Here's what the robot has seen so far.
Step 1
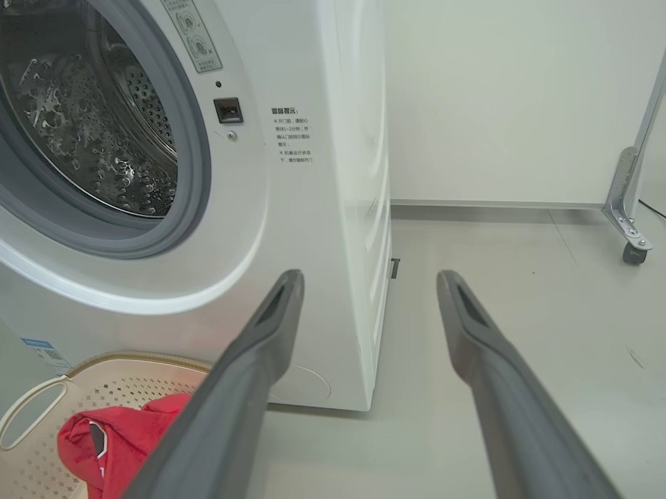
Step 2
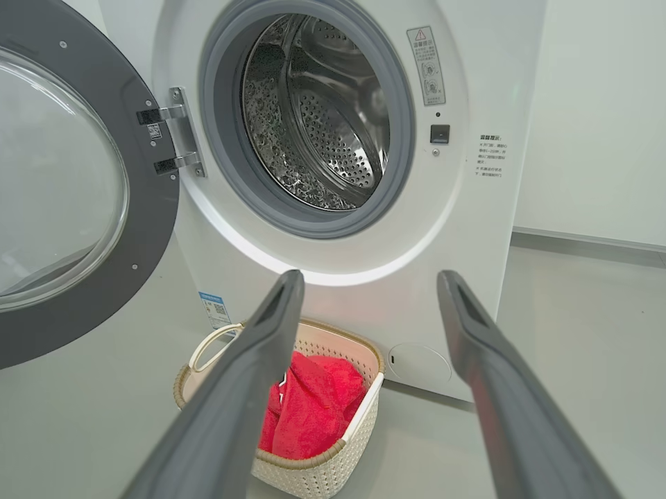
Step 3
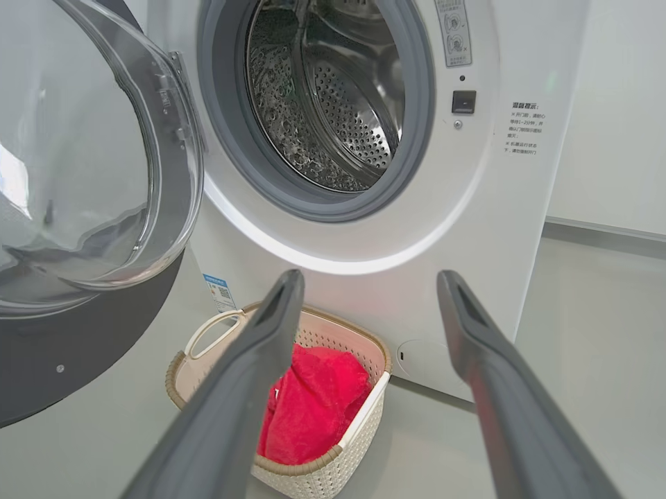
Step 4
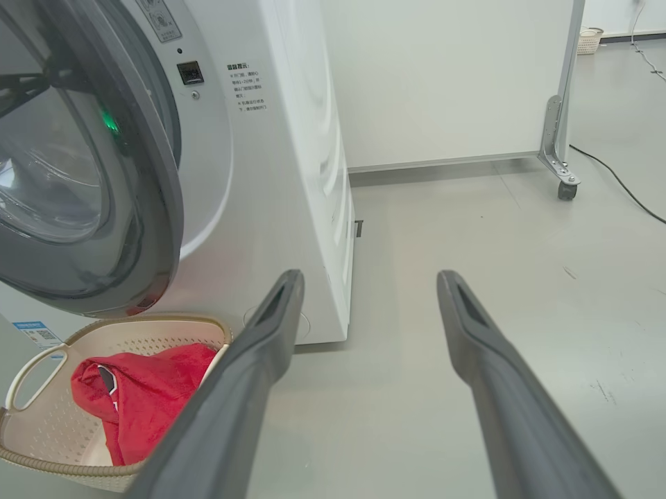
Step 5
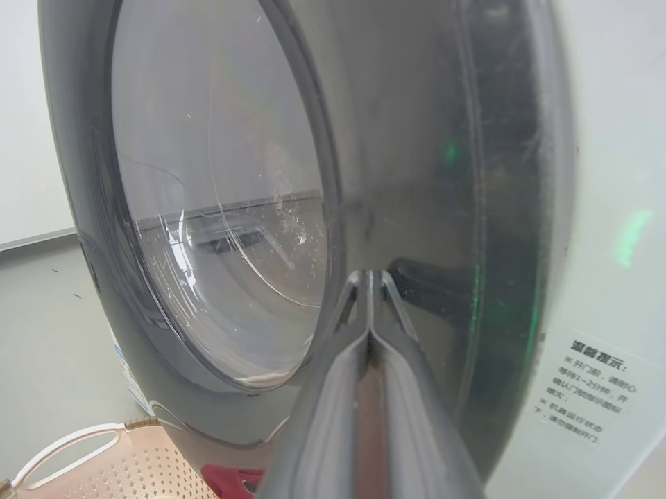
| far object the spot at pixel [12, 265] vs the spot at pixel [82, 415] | The spot at pixel [12, 265]. |
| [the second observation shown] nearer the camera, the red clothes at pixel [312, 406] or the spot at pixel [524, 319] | The red clothes at pixel [312, 406]. |
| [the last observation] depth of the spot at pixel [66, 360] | 25.3 in. |
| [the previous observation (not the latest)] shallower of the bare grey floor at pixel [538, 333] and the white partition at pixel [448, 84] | The bare grey floor. |
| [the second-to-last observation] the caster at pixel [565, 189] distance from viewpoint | 32.5 in. |
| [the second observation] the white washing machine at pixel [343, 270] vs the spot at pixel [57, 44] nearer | The spot at pixel [57, 44]. |
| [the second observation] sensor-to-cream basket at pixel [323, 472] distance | 15.7 in. |
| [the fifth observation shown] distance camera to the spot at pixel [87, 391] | 23.3 in. |
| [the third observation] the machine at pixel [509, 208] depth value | 12.9 in. |
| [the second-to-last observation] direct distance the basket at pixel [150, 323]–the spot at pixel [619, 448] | 26.6 in. |
